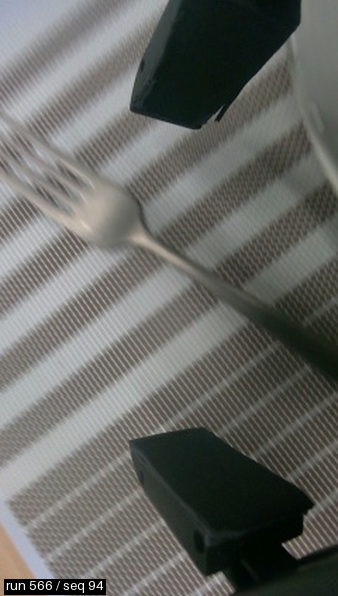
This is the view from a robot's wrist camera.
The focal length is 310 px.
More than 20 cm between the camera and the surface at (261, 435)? No.
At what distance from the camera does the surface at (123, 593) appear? 10.5 cm.
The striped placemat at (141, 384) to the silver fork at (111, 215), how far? 6.3 cm.
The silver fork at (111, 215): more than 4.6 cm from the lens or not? Yes.
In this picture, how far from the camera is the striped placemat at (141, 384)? 10.9 cm.
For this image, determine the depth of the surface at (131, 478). 10.7 cm.
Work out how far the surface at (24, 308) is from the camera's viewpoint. 11.5 cm.
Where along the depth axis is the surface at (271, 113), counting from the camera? 11.1 cm.
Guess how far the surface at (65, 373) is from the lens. 11.2 cm.
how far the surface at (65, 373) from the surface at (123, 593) 7.8 cm.
